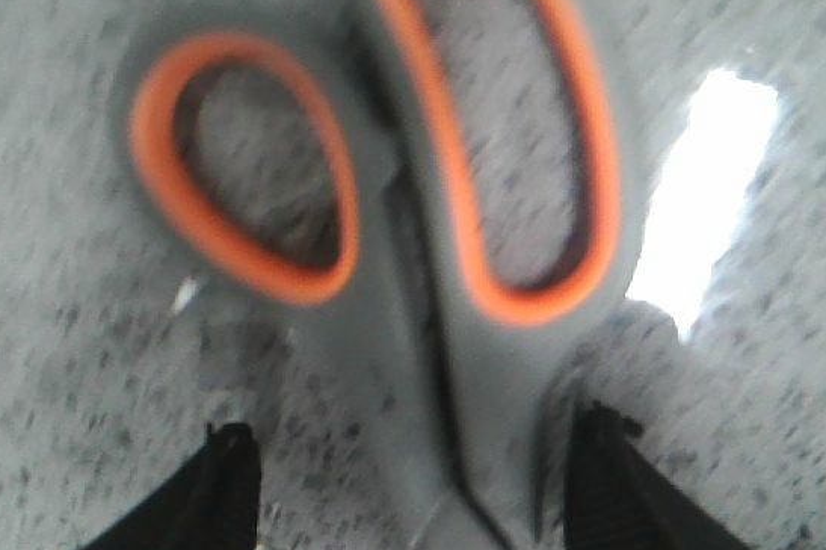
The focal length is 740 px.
Tell me the end-effector-frame translation to the scissors at pixel 449,405. Measure in centimetres. Number only. Positive means left and down and forward.
Answer:
(-0.6, -0.9, 0.7)
